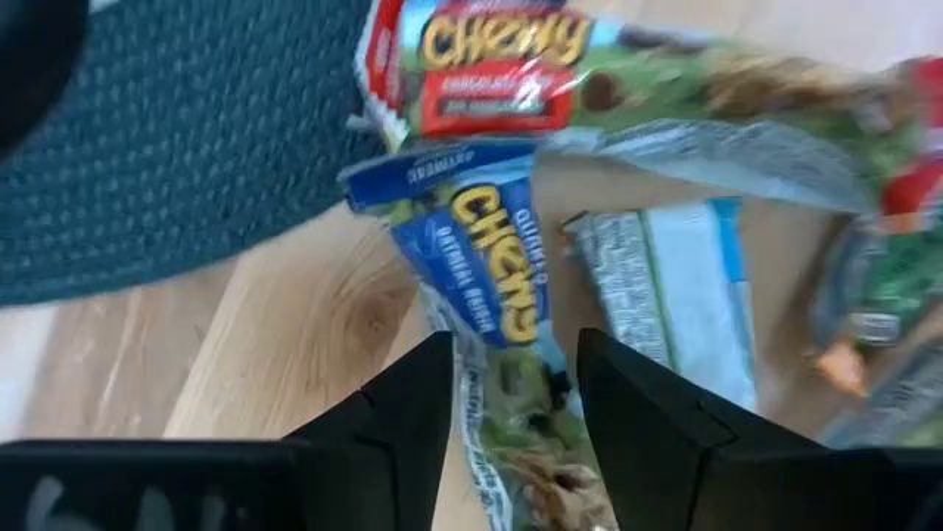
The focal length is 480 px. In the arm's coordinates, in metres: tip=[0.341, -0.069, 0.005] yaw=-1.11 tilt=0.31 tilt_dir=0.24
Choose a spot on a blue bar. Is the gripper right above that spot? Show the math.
Blue bar: pixel (494, 280)
Going straight down, the gripper lands at: (518, 353)
Gap right in the picture ≈ -0.008 m
Gap up in the picture ≈ 0.018 m
Picture right, in the arm's axes = (cos(yaw), sin(yaw)) = (cos(-1.11), sin(-1.11)) = (0.445, -0.896)
Picture up, in the arm's axes = (-sin(yaw), cos(yaw)) = (0.896, 0.445)
Move = gap right * picture right + gap up * picture up = -0.008 * (0.445, -0.896) + 0.018 * (0.896, 0.445) = (0.013, 0.015) m
Target = tip + move = (0.341, -0.069) + (0.013, 0.015) = (0.354, -0.054) m
Length of the move = sqrt(0.013^2 + 0.015^2) = 0.01985 m
Lined up (within 0.02 m)? 0.01985 < 0.02, so yes
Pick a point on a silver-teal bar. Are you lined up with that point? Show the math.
Silver-teal bar: pixel (665, 295)
Going straight down, the gripper lands at: (518, 353)
Gap right in the picture ≈ 0.025 m
Gap up in the picture ≈ 0.015 m
Picture right, in the arm's axes = (cos(yaw), sin(yaw)) = (cos(-1.11), sin(-1.11)) = (0.445, -0.896)
Picture up, in the arm's axes = (-sin(yaw), cos(yaw)) = (0.896, 0.445)
Move = gap right * picture right + gap up * picture up = 0.025 * (0.445, -0.896) + 0.015 * (0.896, 0.445) = (0.025, -0.016) m
Target = tip + move = (0.341, -0.069) + (0.025, -0.016) = (0.366, -0.085) m
Length of the move = sqrt(0.025^2 + (-0.016)^2) = 0.030 m
Lined up (within 0.02 m)? 0.030 >= 0.02, so no
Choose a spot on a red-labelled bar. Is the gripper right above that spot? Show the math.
Red-labelled bar: pixel (486, 59)
Going straight down, the gripper lands at: (518, 353)
Gap right in the picture ≈ -0.008 m
Gap up in the picture ≈ 0.062 m
Picture right, in the arm's axes = (cos(yaw), sin(yaw)) = (cos(-1.11), sin(-1.11)) = (0.445, -0.896)
Picture up, in the arm's axes = (-sin(yaw), cos(yaw)) = (0.896, 0.445)
Move = gap right * picture right + gap up * picture up = -0.008 * (0.445, -0.896) + 0.062 * (0.896, 0.445) = (0.052, 0.035) m
Target = tip + move = (0.341, -0.069) + (0.052, 0.035) = (0.393, -0.034) m
Length of the move = sqrt(0.052^2 + 0.035^2) = 0.063 m
Lined up (within 0.02 m)? 0.063 >= 0.02, so no
